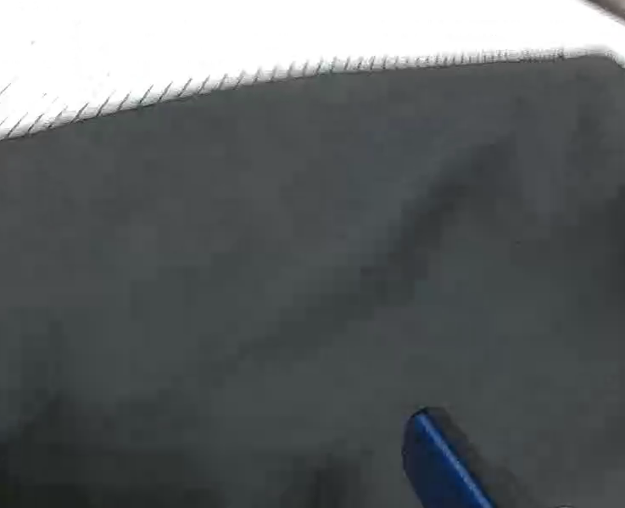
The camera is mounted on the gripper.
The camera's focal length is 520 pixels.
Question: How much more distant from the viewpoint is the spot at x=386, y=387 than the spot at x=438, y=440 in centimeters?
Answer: 7.9

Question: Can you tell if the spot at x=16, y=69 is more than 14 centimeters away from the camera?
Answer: yes

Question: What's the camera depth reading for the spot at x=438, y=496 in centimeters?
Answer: 10.2

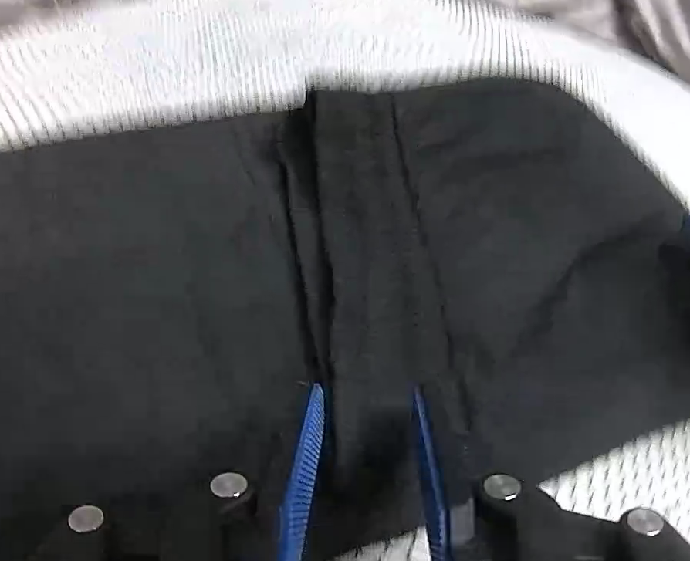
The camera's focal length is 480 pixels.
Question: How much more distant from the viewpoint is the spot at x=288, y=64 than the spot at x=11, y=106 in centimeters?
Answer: 7.8

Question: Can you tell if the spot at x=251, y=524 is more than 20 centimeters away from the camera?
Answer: no

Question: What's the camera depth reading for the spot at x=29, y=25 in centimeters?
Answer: 32.6

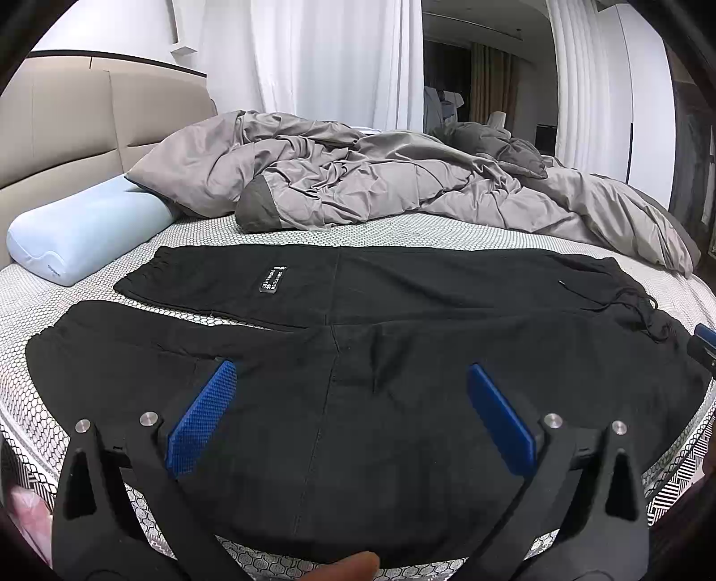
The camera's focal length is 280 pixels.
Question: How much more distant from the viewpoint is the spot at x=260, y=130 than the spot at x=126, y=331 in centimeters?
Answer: 52.8

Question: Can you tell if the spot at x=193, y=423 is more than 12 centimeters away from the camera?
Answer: no

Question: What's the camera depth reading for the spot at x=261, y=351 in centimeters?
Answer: 28.4

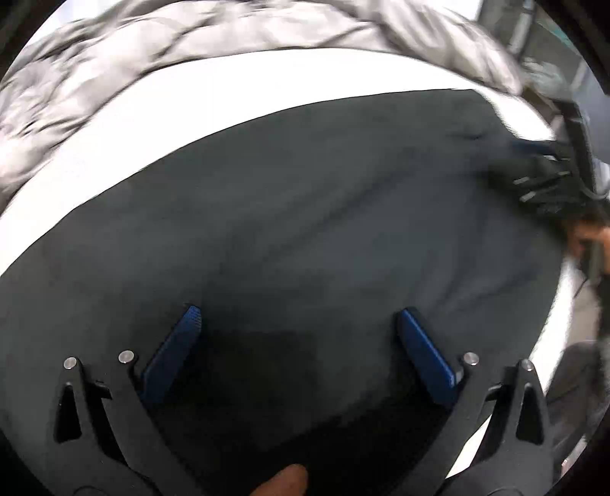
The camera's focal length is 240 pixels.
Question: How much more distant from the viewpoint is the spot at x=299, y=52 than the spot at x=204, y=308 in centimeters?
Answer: 24.1

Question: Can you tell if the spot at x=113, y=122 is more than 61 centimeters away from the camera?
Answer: no

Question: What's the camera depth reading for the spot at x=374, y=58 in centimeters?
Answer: 37.2

